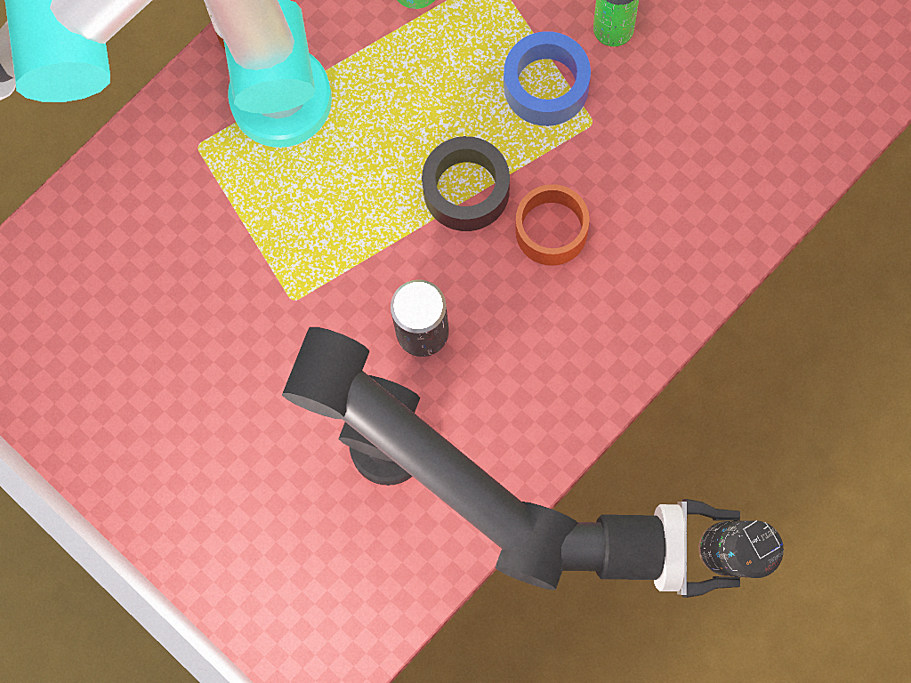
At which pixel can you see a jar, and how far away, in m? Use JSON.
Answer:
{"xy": [741, 549], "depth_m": 1.972}

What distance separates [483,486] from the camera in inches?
77.44

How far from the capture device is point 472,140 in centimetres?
229.1

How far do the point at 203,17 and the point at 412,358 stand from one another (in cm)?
109.7

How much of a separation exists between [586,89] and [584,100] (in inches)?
1.17

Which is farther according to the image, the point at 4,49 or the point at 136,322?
the point at 136,322

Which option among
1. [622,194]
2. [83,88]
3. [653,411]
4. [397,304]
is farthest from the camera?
[653,411]

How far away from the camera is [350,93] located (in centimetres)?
236.3

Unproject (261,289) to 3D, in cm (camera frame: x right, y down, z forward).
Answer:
(-24.5, -6.6, 230.0)

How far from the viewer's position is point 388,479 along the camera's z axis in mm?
2201

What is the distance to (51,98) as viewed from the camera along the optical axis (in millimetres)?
1959

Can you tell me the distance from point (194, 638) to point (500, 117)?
31.60 inches

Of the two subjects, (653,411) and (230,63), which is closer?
(230,63)

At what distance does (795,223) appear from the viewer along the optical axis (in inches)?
90.70

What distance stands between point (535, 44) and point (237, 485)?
67.0 centimetres

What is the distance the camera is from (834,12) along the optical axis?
237.5 cm

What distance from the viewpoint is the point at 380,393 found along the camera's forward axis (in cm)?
193.5

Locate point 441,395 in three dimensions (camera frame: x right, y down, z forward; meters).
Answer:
(-0.017, 0.067, 2.259)
